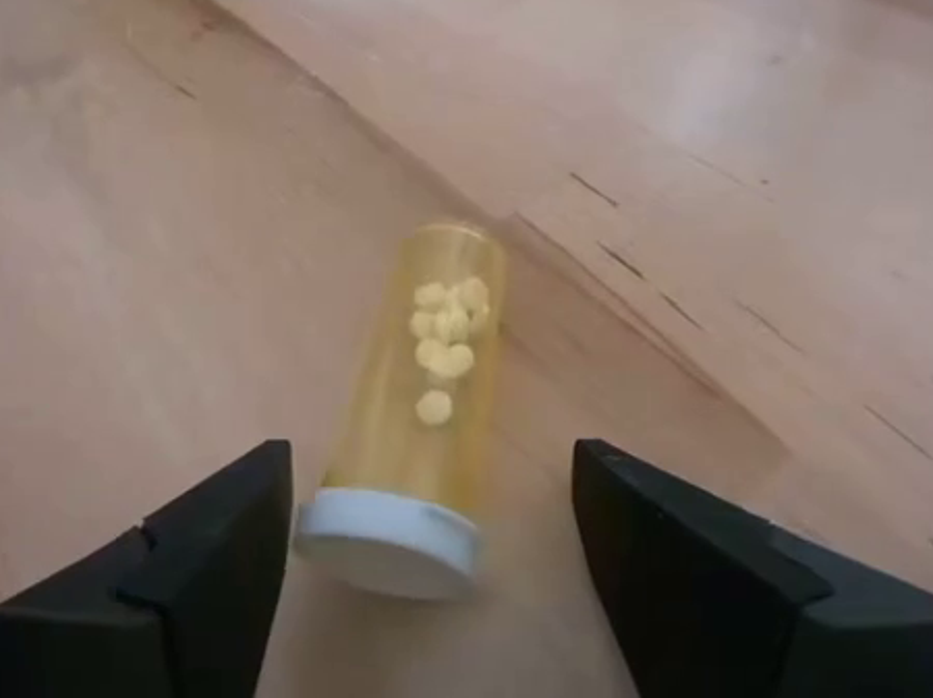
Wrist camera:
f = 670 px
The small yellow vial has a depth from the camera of eight centimetres.
